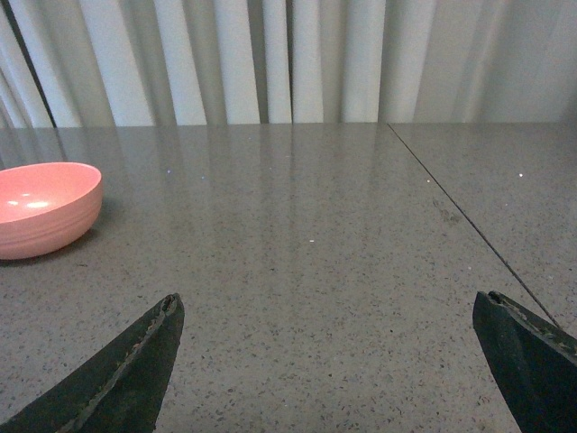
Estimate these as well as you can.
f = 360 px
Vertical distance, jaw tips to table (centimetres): 12.8
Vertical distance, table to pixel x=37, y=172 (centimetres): 5.0
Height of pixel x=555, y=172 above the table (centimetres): 0.0
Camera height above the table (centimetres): 19.8
